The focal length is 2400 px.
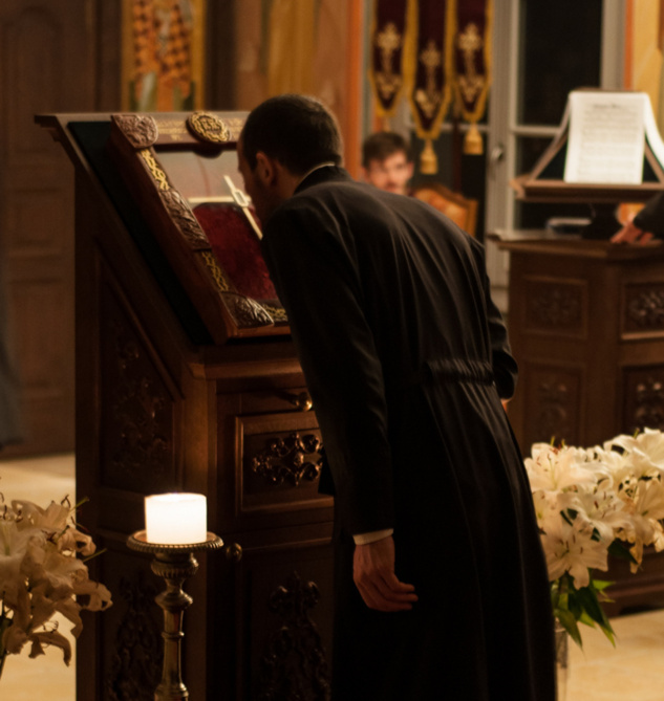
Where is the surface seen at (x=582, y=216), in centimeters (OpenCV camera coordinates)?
(133, -71, 1276)

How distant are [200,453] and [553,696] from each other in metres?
0.87

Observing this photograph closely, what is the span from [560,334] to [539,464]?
3357 mm

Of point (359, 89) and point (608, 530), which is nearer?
point (608, 530)

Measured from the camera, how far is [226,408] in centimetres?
469

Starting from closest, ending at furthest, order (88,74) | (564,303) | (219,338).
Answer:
(219,338) → (564,303) → (88,74)

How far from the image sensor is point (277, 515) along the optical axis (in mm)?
4851

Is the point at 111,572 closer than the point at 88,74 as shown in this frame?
Yes

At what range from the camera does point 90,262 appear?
510cm

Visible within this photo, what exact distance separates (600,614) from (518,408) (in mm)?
3656

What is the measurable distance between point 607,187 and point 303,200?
454 centimetres

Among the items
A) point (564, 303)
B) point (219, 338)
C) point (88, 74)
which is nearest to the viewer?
point (219, 338)

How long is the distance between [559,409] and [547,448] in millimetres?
3332

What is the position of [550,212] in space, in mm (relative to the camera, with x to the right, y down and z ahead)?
(1181, -749, 12972)

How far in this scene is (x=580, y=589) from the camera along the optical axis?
507 cm

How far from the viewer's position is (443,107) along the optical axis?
12.2 m

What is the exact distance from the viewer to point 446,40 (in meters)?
12.2

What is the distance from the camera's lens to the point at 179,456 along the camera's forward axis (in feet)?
15.7

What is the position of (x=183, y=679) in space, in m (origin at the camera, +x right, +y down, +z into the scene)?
(-0.30, 0.66, 4.78)

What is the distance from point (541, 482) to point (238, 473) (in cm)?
65

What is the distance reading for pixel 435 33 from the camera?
12.2 metres

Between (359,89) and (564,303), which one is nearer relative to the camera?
(564,303)

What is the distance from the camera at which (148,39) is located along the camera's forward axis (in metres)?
12.2
